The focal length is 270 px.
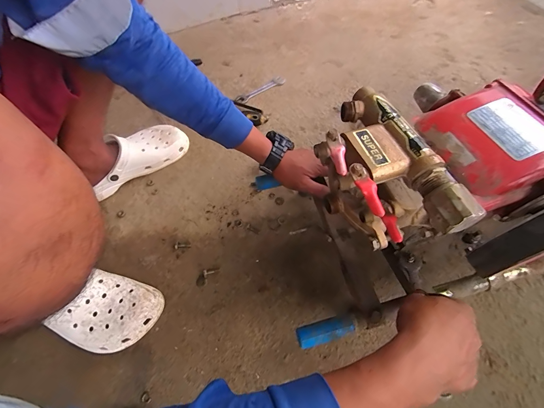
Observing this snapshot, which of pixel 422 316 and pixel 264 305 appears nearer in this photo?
pixel 422 316

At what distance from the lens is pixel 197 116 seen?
389mm

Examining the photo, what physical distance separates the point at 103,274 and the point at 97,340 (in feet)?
0.33

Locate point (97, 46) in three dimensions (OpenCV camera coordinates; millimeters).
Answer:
(-187, -168, 288)

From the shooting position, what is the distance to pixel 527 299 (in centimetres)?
45.9

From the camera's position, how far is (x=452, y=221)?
20.8cm

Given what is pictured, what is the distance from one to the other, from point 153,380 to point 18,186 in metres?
0.42

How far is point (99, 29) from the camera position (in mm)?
269

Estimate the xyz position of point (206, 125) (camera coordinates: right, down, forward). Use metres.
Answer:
(-0.098, -0.118, 0.404)

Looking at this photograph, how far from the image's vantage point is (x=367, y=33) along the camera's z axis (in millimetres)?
870

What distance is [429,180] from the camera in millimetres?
226

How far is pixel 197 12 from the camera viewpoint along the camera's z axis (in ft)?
3.06

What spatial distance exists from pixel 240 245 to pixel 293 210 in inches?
5.03

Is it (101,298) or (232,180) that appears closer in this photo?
(101,298)

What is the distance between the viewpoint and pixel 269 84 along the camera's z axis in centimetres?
73.8

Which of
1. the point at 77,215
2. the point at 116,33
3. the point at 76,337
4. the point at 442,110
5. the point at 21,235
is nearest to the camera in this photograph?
the point at 21,235

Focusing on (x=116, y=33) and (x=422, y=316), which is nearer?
(x=422, y=316)

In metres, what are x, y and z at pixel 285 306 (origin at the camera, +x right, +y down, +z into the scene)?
(0.023, 0.175, 0.461)

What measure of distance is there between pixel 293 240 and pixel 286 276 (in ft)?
0.23

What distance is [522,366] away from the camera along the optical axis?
40.8 centimetres

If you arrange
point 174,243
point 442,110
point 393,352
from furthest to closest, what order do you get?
point 174,243 > point 442,110 > point 393,352

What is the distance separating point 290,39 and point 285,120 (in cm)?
35.7

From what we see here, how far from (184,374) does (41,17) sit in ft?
1.56
